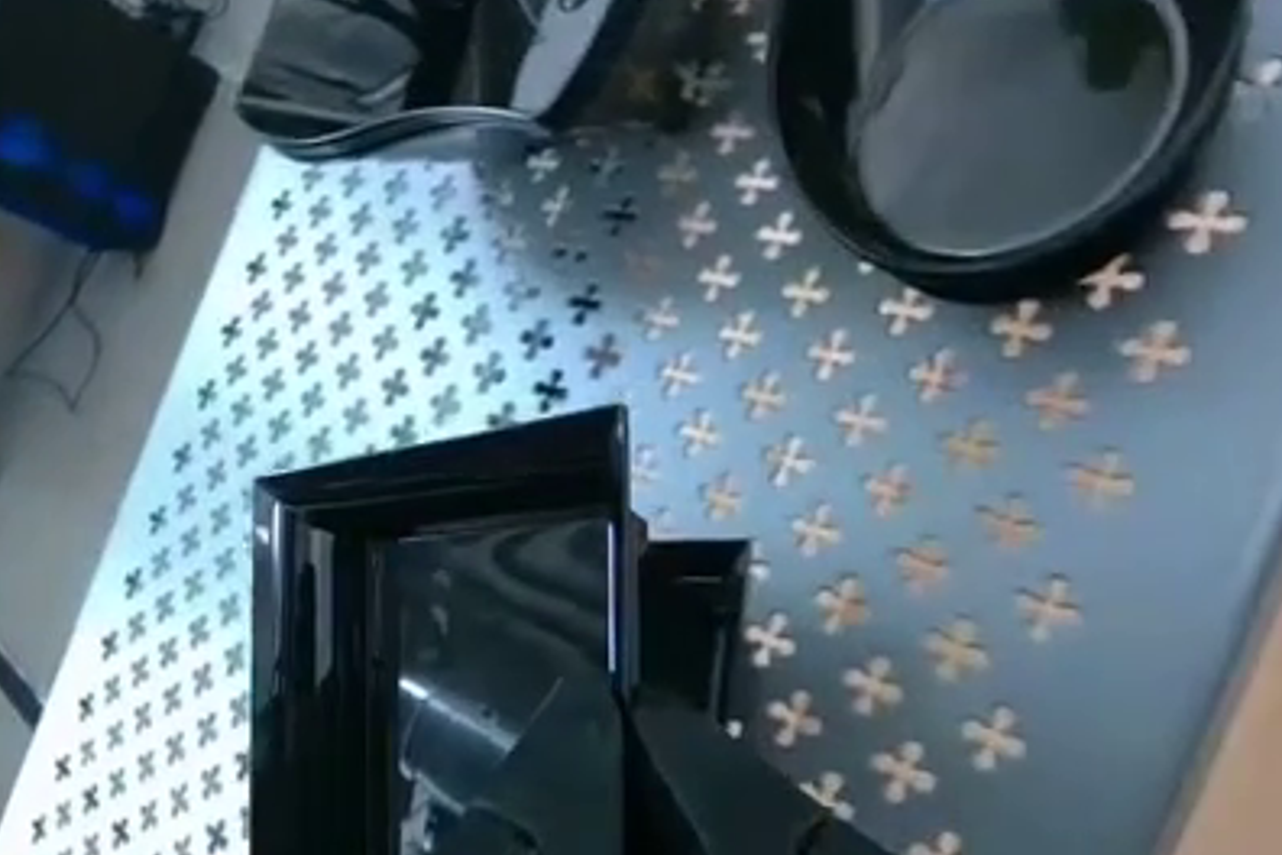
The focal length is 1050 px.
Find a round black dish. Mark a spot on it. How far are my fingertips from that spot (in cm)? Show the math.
Where the fingertips would meet: pixel (634, 728), depth: about 11.0 cm
Round black dish: pixel (998, 79), depth: about 13.2 cm
Forward = object depth - fingertip depth = 13.2 - 11.0 = 2.2 cm
Right of the fingertips: about 4.8 cm
Down from the fingertips: about -7.8 cm
Straight-line distance = sqrt(forward^2 + right^2 + down^2) = sqrt(2.2^2 + 4.8^2 + (-7.8)^2) = 9.4 cm
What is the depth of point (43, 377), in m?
2.335
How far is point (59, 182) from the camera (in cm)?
210.0
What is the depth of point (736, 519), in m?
0.148
